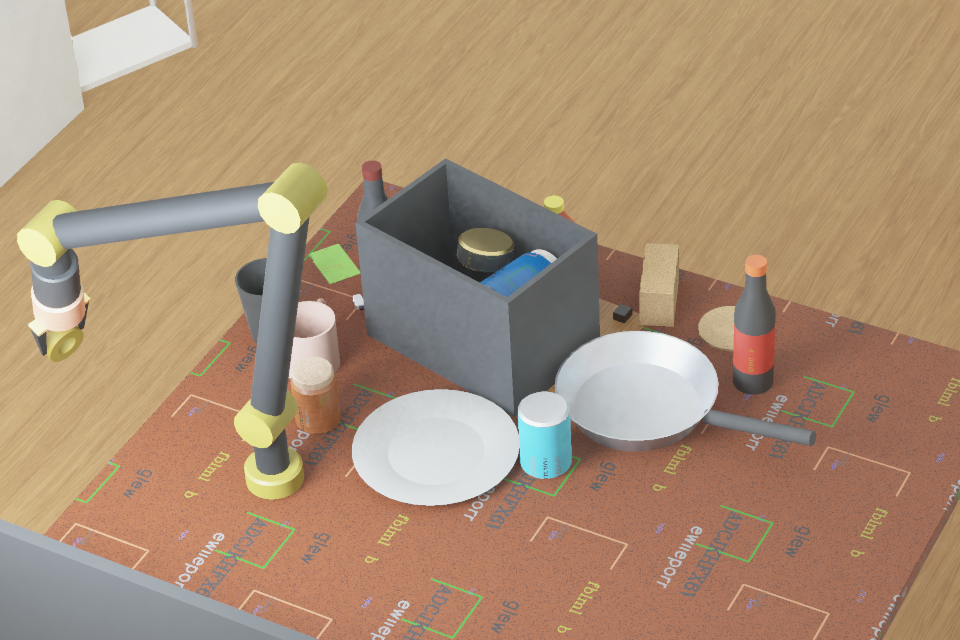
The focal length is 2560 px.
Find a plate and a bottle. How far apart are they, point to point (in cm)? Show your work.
Plate: pixel (435, 447), depth: about 372.8 cm
Bottle: pixel (754, 332), depth: about 370.7 cm
Offset in the image plane: about 49.3 cm
Depth offset = 372.8 - 370.7 = 2.1 cm
Straight-line distance = sqrt(offset in the image plane^2 + depth offset^2) = sqrt(49.3^2 + 2.1^2) = 49.3 cm
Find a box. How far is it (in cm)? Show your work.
Pixel: (659, 284)
Edges: (654, 325), (663, 244)
Span in pixels = sqrt((663 - 654)^2 + (325 - 244)^2) = 81 px
Real span: about 13.2 cm
Distance from the camera = focal length * real span / span in pixels = 2560 * 13.2 / 81 = 417.2 cm
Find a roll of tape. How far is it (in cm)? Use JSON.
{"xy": [63, 343], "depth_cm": 375.9}
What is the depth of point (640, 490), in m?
3.646
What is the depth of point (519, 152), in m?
5.366
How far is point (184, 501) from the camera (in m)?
3.674
